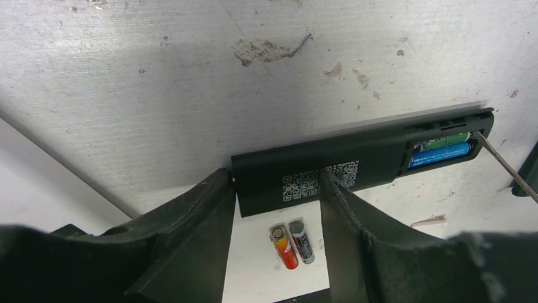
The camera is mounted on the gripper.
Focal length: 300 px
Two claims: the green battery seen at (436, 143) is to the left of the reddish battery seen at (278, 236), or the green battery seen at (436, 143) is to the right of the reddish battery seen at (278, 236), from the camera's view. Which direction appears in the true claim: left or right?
right
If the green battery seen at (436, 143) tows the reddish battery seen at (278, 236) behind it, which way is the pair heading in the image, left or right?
right
